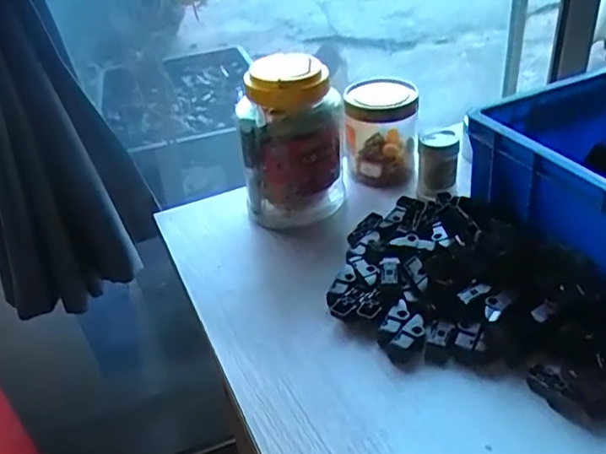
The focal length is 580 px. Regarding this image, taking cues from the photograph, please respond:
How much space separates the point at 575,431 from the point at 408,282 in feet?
0.577

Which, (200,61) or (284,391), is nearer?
(284,391)

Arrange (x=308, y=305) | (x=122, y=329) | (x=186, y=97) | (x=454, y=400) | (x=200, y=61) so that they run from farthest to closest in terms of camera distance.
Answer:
(x=200, y=61) > (x=186, y=97) > (x=122, y=329) > (x=308, y=305) > (x=454, y=400)

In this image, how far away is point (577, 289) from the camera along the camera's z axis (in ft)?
1.466

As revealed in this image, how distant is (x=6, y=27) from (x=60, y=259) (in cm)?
28.9

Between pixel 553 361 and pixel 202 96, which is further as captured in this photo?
pixel 202 96

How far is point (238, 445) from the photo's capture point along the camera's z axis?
1244mm

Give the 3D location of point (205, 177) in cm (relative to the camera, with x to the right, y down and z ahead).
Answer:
(-21.9, -11.1, 130.0)

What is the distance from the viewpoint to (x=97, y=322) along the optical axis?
109.0cm

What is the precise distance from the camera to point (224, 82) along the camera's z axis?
1465 millimetres

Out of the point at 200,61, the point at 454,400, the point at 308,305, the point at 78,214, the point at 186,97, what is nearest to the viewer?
the point at 454,400

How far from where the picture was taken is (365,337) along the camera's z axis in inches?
20.23

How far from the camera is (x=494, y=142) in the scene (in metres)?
0.544

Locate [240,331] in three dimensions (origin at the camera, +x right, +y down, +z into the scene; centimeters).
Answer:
(-5.7, 9.6, 53.2)

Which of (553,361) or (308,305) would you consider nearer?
(553,361)

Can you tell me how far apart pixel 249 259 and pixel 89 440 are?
762mm

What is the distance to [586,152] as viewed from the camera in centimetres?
66.0

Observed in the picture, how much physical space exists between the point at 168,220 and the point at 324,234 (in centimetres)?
18.6

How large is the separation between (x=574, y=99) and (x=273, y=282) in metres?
0.364

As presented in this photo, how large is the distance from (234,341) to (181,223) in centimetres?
19.3

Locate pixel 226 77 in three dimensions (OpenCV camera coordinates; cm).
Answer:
(-19.7, -38.7, 149.4)

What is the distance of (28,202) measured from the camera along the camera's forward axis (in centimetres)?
62.1

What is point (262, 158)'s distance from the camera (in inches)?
24.27
